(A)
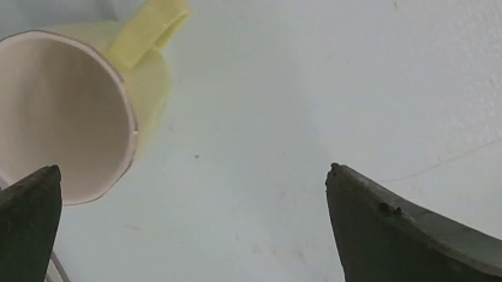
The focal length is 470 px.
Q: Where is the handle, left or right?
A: Left.
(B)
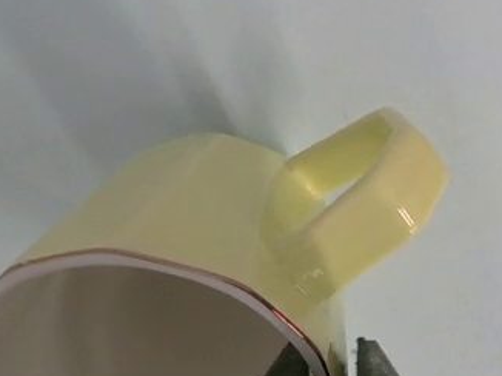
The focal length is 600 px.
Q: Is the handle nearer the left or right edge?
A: Right.
